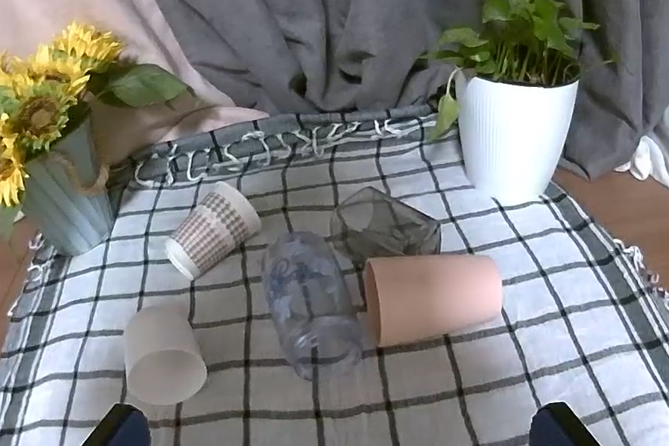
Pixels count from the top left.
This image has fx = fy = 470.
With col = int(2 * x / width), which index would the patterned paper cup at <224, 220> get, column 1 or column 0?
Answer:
column 0
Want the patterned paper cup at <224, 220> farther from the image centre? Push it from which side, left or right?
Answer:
right
